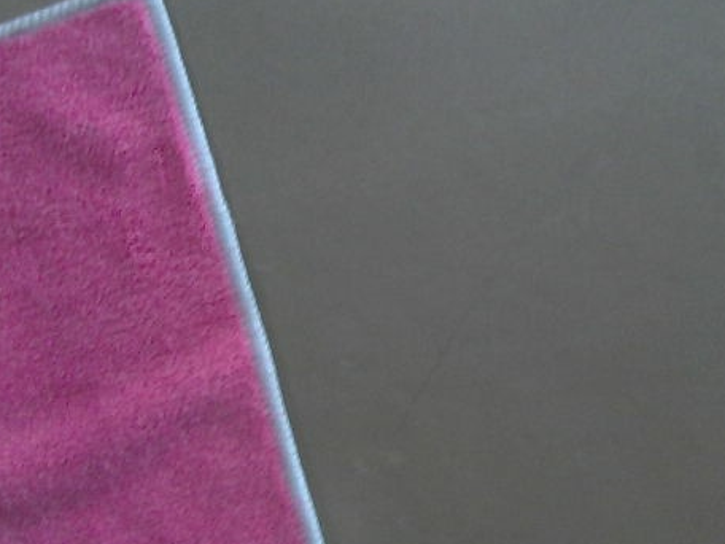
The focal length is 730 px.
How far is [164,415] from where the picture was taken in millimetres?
248

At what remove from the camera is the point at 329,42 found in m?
0.24

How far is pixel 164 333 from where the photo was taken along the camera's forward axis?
251mm

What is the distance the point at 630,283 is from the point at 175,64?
16.6 centimetres

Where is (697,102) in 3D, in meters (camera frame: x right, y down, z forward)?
(0.101, -0.051, 0.224)

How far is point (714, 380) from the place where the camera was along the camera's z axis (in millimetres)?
222

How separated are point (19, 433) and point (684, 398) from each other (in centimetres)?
22.4

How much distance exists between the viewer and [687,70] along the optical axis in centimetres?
22.4

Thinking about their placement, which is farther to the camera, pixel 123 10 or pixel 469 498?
pixel 123 10

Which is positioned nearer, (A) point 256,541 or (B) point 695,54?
(B) point 695,54

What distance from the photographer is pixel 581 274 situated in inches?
9.02

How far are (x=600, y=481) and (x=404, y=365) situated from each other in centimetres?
7.1

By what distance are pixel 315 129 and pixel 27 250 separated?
111mm

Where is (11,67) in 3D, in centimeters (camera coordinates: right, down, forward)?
(-12.5, -7.3, 26.5)

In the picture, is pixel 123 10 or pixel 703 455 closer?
pixel 703 455

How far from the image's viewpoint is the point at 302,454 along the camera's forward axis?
9.63 inches

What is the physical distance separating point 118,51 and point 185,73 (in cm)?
2.5

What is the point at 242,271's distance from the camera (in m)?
0.25

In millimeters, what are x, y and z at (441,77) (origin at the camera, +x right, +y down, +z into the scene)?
(25, -62, 238)

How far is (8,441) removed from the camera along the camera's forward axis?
261 millimetres
